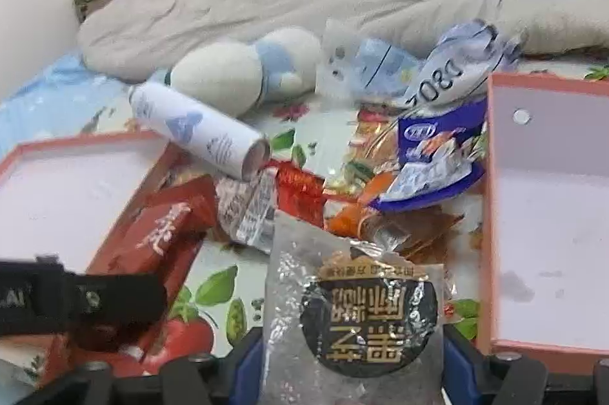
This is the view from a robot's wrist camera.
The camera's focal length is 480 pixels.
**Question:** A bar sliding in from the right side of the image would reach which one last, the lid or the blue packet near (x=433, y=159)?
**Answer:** the lid

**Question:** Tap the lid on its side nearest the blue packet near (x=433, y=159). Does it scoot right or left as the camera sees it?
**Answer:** left

